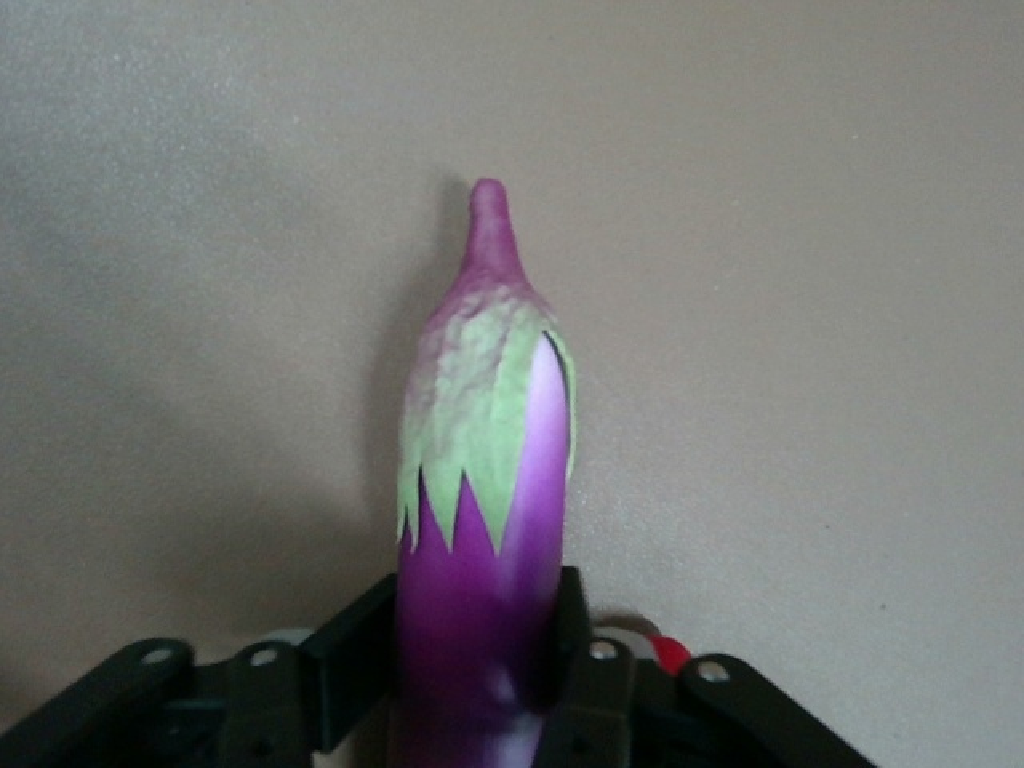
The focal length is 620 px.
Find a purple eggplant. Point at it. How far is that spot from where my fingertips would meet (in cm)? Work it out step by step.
Where the fingertips would meet: pixel (478, 625), depth ≈ 16.4 cm
Purple eggplant: pixel (488, 396), depth ≈ 11.8 cm
Ahead = object depth − fingertip depth = 11.8 − 16.4 = -4.6 cm
Right of the fingertips ≈ 0.5 cm
Down from the fingertips ≈ -6.1 cm
Total distance = √(ahead² + right² + down²) = √((-4.6)² + 0.5² + (-6.1)²) = 7.7 cm
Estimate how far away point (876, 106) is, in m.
0.179
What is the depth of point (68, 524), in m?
0.129
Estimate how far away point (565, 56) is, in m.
0.153
